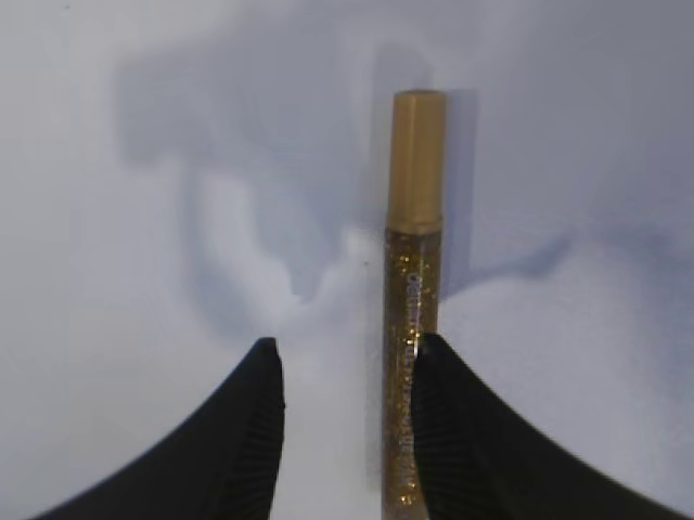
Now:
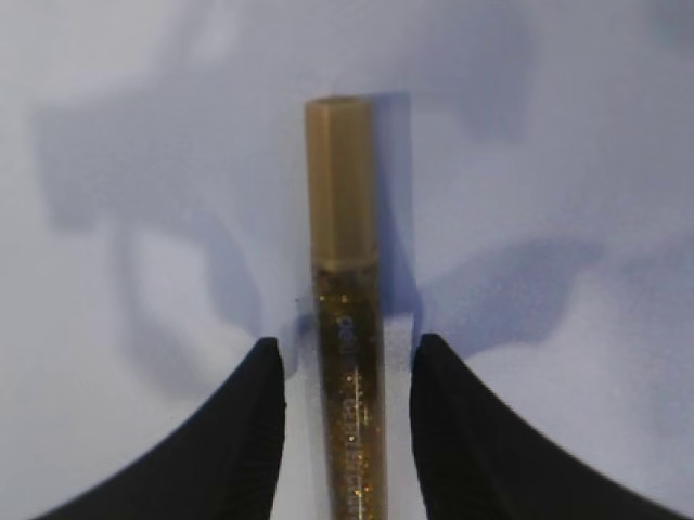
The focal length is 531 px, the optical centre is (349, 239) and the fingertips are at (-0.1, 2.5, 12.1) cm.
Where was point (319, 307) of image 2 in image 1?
[390, 265]
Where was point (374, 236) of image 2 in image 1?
[441, 208]
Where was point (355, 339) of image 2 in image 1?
[419, 294]
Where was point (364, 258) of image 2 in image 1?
[431, 225]
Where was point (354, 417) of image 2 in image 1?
[412, 359]
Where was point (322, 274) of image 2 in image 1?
[395, 236]
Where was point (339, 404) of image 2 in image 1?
[402, 351]
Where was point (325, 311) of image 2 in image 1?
[395, 268]
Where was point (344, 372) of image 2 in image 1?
[408, 322]
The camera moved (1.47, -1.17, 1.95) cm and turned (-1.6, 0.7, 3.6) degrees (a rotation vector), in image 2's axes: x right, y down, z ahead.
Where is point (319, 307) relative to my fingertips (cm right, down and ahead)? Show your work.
Same point in image 1: (390, 265)
Lens distortion: small
Corrected for the turn = (390, 265) rotated by (1.6, -0.7, -3.6) degrees = (385, 248)
Parallax in x = 385 - 319 = 66 px
Pixels from centre = 385 - 349 = 36 px
Depth = (focal length * move right - pixels from centre * move ahead) / parallax = (531 * 1.47 - 36 * 1.95) / 66 = (780.57 - 70.2) / 66 = 710.37 / 66 = 10.8 cm
Right of the camera = (x - centre x) * depth / focal length = (319 - 349) * 10.8 / 531 = -0.6 cm
Down from the camera = (y - centre y) * depth / focal length = (307 - 239) * 10.8 / 531 = 1.4 cm
From the fingertips = (right, down, depth) - fingertips = (-0.6, 1.4, 10.8) - (-0.1, 2.5, 12.1) = (-0.5, -1.1, -1.3) cm
Between the fingers? maybe
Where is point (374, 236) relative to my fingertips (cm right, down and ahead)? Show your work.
Same point in image 1: (441, 208)
Lens distortion: small
Corrected for the turn = (441, 208) rotated by (1.6, -0.7, -3.6) degrees = (432, 188)
Parallax in x = 432 - 374 = 58 px
Pixels from centre = 432 - 349 = 83 px
Depth = (focal length * move right - pixels from centre * move ahead) / parallax = (531 * 1.47 - 83 * 1.95) / 58 = (780.57 - 161.85) / 58 = 618.72 / 58 = 10.7 cm
Right of the camera = (x - centre x) * depth / focal length = (374 - 349) * 10.7 / 531 = 0.5 cm
Down from the camera = (y - centre y) * depth / focal length = (236 - 239) * 10.7 / 531 = -0.1 cm
From the fingertips = (right, down, depth) - fingertips = (0.5, -0.1, 10.7) - (-0.1, 2.5, 12.1) = (0.6, -2.6, -1.4) cm
Between the fingers? no
